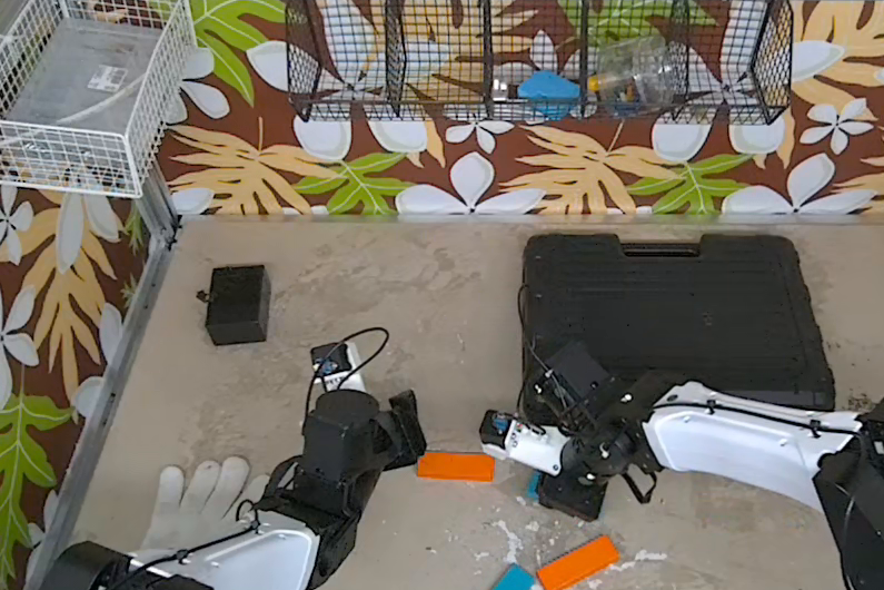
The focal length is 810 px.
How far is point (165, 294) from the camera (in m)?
1.163
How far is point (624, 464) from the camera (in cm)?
71.1
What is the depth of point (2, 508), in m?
0.883
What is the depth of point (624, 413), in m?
0.703
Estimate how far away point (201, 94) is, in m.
1.101
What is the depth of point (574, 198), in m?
1.249
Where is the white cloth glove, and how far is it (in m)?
(211, 495), 0.946 m
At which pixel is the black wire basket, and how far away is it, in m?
(452, 30), 1.000 m
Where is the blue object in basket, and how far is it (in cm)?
(556, 96), 95.8 cm
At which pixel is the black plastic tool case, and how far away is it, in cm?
(744, 306), 103.7 cm
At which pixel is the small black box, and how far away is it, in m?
(238, 295), 1.096 m
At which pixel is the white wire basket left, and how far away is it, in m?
(70, 84), 0.866 m
